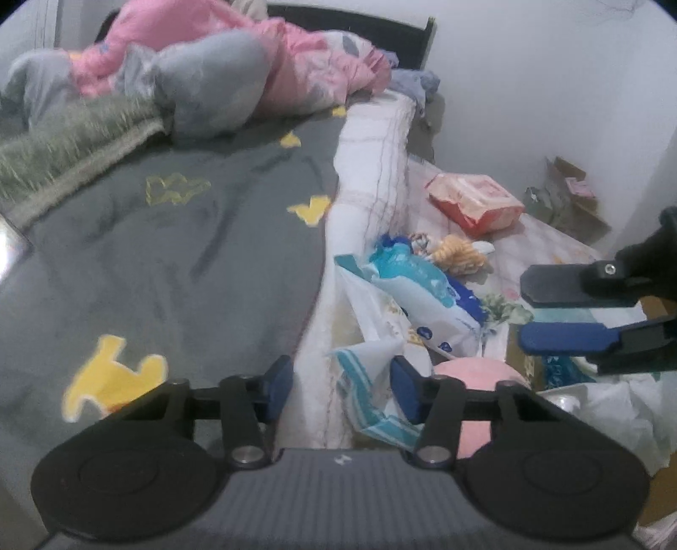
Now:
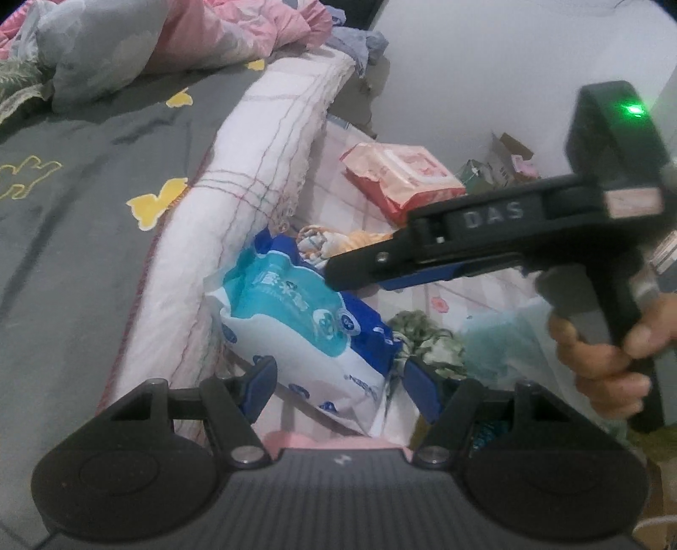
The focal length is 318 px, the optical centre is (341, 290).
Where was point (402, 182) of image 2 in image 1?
[475, 203]
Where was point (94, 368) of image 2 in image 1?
[299, 297]
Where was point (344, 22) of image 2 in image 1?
[397, 64]
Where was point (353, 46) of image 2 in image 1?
[410, 87]
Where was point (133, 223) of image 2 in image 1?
[301, 221]
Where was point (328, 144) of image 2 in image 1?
[412, 177]
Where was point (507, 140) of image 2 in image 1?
[560, 164]
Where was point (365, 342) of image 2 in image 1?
[465, 304]
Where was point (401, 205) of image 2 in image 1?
[476, 221]
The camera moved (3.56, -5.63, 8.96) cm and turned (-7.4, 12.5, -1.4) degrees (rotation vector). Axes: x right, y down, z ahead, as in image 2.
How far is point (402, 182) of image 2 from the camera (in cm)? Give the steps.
Same point in image 1: (475, 203)
Lens distortion: too large to triangulate
Depth ≈ 35.8 cm
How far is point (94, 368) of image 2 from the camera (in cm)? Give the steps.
Same point in image 1: (299, 297)
Lens distortion: too large to triangulate
Depth ≈ 10.2 cm
